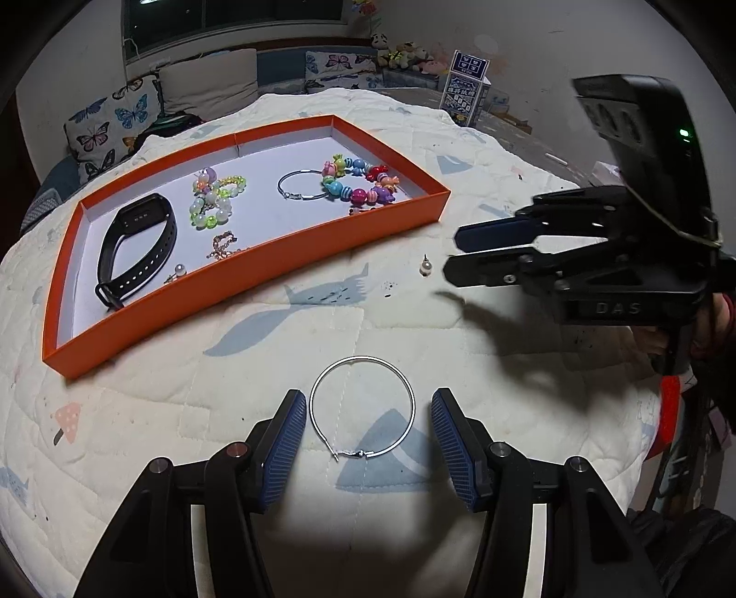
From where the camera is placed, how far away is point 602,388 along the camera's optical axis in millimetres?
144

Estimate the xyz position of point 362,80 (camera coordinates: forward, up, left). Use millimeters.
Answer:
(1485, 1719, 44)

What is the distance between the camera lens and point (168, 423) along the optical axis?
0.107m

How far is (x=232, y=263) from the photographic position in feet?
0.428

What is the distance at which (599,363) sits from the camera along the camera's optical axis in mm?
154

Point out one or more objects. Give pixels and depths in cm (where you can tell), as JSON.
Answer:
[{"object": "orange tray", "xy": [258, 272], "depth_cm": 14.7}, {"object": "gold chain", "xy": [223, 246]}, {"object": "large silver hoop earring", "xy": [362, 407]}, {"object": "cream quilt", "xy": [322, 322], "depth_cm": 15.0}, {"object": "pearl stud", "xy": [181, 270]}, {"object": "colourful bead bracelet", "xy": [359, 182]}]

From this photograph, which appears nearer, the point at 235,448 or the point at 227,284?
the point at 235,448

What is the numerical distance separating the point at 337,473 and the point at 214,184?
238mm

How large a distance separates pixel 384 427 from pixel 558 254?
0.114 metres

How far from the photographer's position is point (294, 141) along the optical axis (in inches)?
10.34

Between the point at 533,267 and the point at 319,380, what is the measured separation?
0.372 feet

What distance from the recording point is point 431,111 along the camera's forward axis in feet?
1.194

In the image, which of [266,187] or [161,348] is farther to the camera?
[266,187]

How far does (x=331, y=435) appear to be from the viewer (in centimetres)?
11.8

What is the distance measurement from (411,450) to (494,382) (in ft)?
0.195

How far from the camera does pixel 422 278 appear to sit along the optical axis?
0.578ft

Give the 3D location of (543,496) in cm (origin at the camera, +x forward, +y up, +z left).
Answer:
(6.0, -5.2, -5.2)

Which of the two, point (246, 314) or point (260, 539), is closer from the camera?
point (260, 539)
